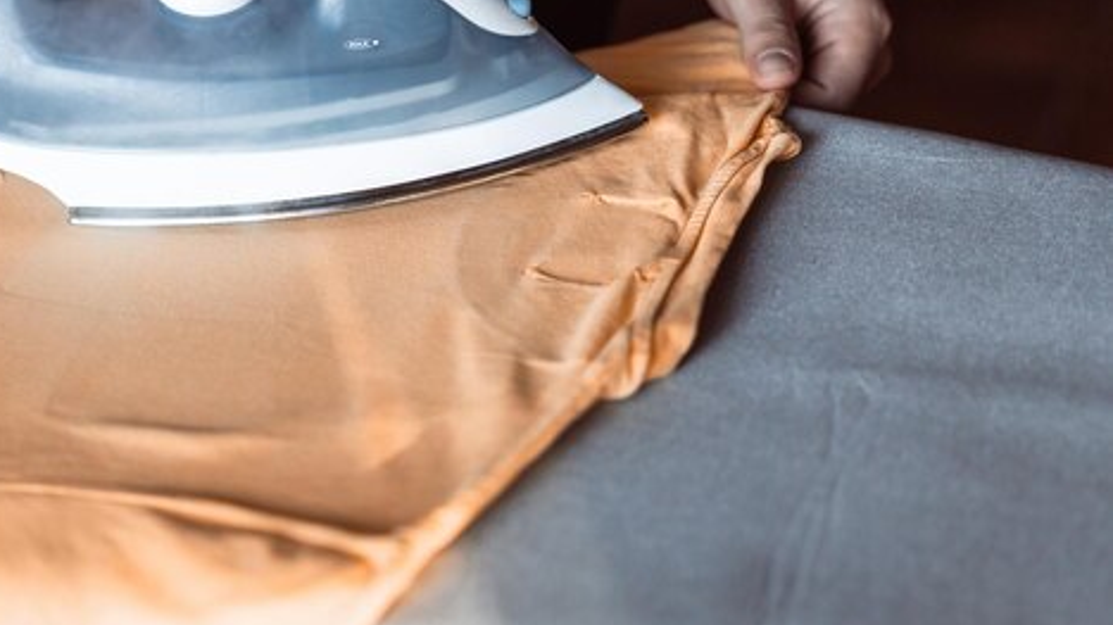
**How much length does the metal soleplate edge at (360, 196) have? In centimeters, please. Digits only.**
22.3

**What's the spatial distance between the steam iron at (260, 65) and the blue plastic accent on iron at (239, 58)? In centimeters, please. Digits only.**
0.9

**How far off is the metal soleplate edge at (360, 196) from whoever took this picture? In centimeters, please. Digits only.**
106.4

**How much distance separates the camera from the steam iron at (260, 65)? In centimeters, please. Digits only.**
108.5

